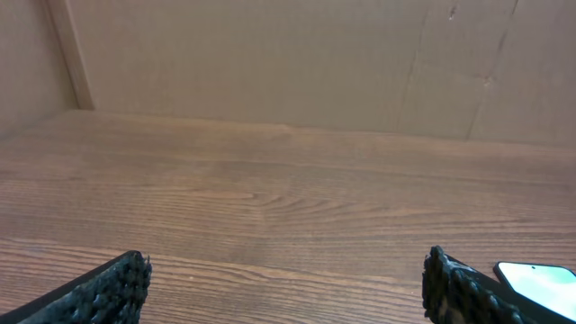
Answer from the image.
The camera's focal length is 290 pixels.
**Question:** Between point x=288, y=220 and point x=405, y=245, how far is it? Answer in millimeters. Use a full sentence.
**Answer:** The distance from point x=405, y=245 to point x=288, y=220 is 140 millimeters.

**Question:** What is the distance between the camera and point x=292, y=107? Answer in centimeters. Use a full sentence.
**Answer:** The range from the camera to point x=292, y=107 is 60.9 centimeters.

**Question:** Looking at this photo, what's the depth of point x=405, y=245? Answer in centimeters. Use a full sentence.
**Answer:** The camera is separated from point x=405, y=245 by 33.4 centimeters.

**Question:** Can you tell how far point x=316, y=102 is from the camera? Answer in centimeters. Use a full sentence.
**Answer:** From the lens, point x=316, y=102 is about 59.8 centimeters away.

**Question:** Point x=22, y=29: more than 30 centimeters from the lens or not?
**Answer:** yes

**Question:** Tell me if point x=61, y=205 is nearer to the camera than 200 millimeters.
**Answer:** no

